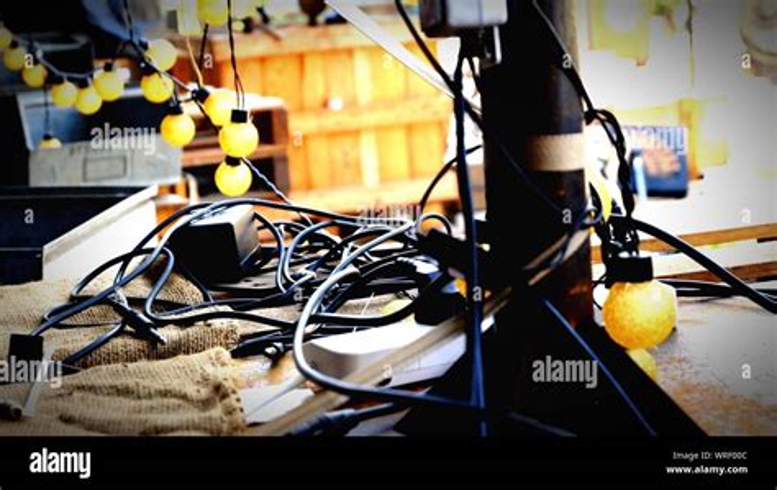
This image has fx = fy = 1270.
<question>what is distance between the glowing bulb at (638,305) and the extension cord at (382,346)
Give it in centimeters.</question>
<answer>About 19.6 centimeters.</answer>
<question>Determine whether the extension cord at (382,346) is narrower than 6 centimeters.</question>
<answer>Yes.</answer>
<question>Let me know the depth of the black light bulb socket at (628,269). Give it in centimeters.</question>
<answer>About 92.4 centimeters.</answer>
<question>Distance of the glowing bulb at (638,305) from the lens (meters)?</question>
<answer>About 0.920 meters.</answer>
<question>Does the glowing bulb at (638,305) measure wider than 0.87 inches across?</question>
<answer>Yes.</answer>
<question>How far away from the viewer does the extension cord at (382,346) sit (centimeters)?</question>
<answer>About 97.3 centimeters.</answer>
